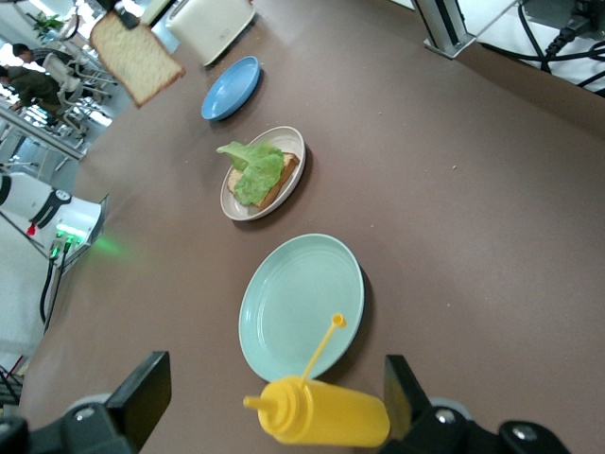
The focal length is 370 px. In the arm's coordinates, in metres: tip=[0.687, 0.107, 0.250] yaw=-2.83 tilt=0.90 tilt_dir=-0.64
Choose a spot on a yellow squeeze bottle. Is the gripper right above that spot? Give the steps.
Yellow squeeze bottle: at (301, 410)
Where the gripper would land: (452, 411)
Error right in the picture ≈ -0.070 m
Error up in the picture ≈ -0.006 m
Picture right, in the arm's axes = (cos(yaw), sin(yaw)) = (cos(-2.83), sin(-2.83)) = (-0.952, -0.307)
Picture up, in the arm's axes = (-sin(yaw), cos(yaw)) = (0.307, -0.952)
Move = error right × picture right + error up × picture up = -0.070 × (-0.952, -0.307) + (-0.006) × (0.307, -0.952) = (0.065, 0.027) m
Target = tip + move = (0.687, 0.107) + (0.065, 0.027) = (0.752, 0.134) m
Length of the move = √(0.065² + 0.027²) = 0.070 m
Lined up (within 0.02 m)? 0.070 ≥ 0.02, so no
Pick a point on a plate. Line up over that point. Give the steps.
Plate: at (309, 279)
Where the gripper would land: (452, 411)
Error right in the picture ≈ -0.153 m
Error up in the picture ≈ 0.174 m
Picture right, in the arm's axes = (cos(yaw), sin(yaw)) = (cos(-2.83), sin(-2.83)) = (-0.952, -0.307)
Picture up, in the arm's axes = (-sin(yaw), cos(yaw)) = (0.307, -0.952)
Move = error right × picture right + error up × picture up = -0.153 × (-0.952, -0.307) + 0.174 × (0.307, -0.952) = (0.199, -0.119) m
Target = tip + move = (0.687, 0.107) + (0.199, -0.119) = (0.886, -0.012) m
Length of the move = √(0.199² + (-0.119)²) = 0.232 m
Lined up already (within 0.02 m)? 0.232 ≥ 0.02, so no
